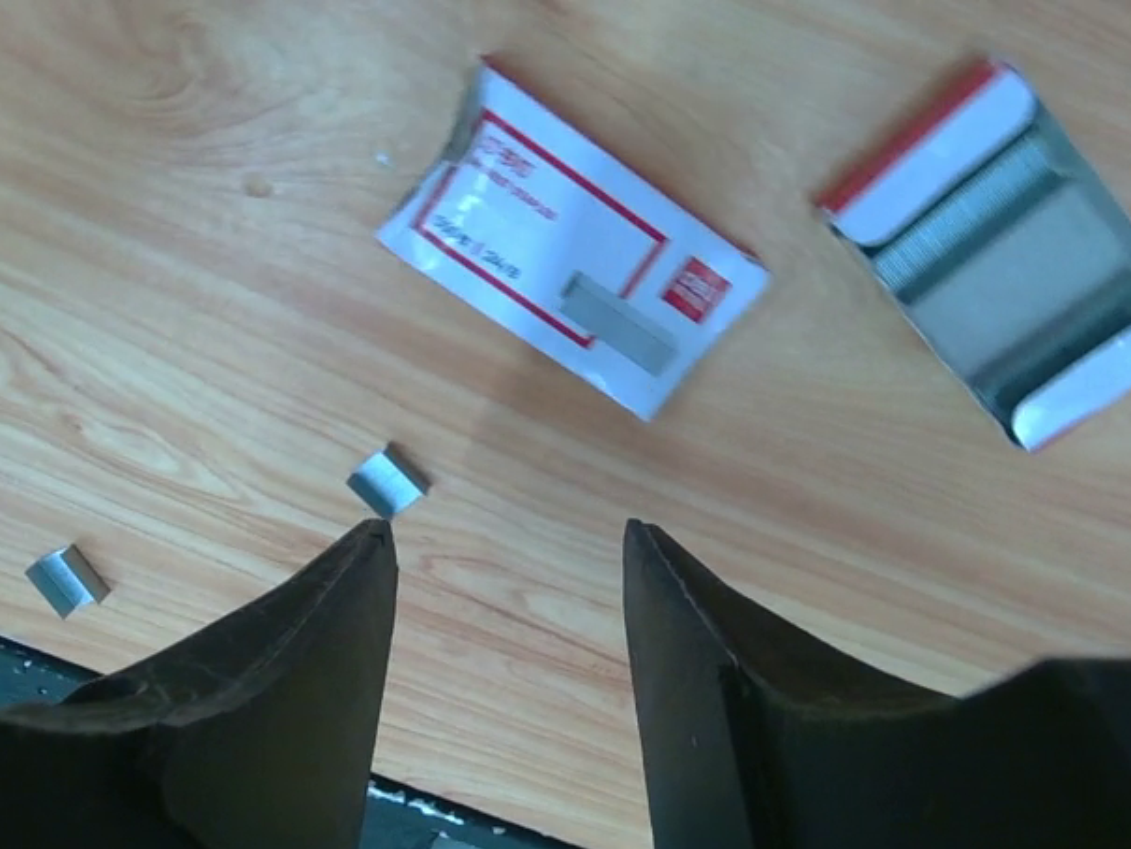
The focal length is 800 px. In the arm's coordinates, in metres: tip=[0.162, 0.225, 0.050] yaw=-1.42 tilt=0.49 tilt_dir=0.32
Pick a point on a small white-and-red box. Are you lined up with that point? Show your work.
Small white-and-red box: pixel (546, 244)
Spot straight below the gripper: (522, 454)
Gap right in the picture: about 0.006 m
Gap up in the picture: about 0.050 m
Picture right, in the arm's axes = (cos(yaw), sin(yaw)) = (cos(-1.42), sin(-1.42)) = (0.150, -0.989)
Picture up, in the arm's axes = (-sin(yaw), cos(yaw)) = (0.989, 0.150)
Move = gap right * picture right + gap up * picture up = 0.006 * (0.150, -0.989) + 0.050 * (0.989, 0.150) = (0.050, 0.002) m
New position = tip + move = (0.162, 0.225) + (0.050, 0.002) = (0.212, 0.227) m
Length of the move = sqrt(0.050^2 + 0.002^2) = 0.050 m
Lined up (within 0.02 m)? 0.050 >= 0.02, so no
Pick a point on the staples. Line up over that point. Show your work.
Staples: pixel (617, 322)
Spot straight below the gripper: (522, 454)
Gap right in the picture: about 0.019 m
Gap up in the picture: about 0.034 m
Picture right, in the arm's axes = (cos(yaw), sin(yaw)) = (cos(-1.42), sin(-1.42)) = (0.150, -0.989)
Picture up, in the arm's axes = (-sin(yaw), cos(yaw)) = (0.989, 0.150)
Move = gap right * picture right + gap up * picture up = 0.019 * (0.150, -0.989) + 0.034 * (0.989, 0.150) = (0.036, -0.014) m
New position = tip + move = (0.162, 0.225) + (0.036, -0.014) = (0.198, 0.211) m
Length of the move = sqrt(0.036^2 + (-0.014)^2) = 0.039 m
Already lined up (within 0.02 m)? 0.039 >= 0.02, so no
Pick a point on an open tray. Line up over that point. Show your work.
Open tray: pixel (1113, 369)
Spot straight below the gripper: (522, 454)
Gap right in the picture: about 0.117 m
Gap up in the picture: about 0.026 m
Picture right, in the arm's axes = (cos(yaw), sin(yaw)) = (cos(-1.42), sin(-1.42)) = (0.150, -0.989)
Picture up, in the arm's axes = (-sin(yaw), cos(yaw)) = (0.989, 0.150)
Move = gap right * picture right + gap up * picture up = 0.117 * (0.150, -0.989) + 0.026 * (0.989, 0.150) = (0.043, -0.112) m
New position = tip + move = (0.162, 0.225) + (0.043, -0.112) = (0.205, 0.113) m
Length of the move = sqrt(0.043^2 + (-0.112)^2) = 0.120 m
Already lined up (within 0.02 m)? 0.120 >= 0.02, so no
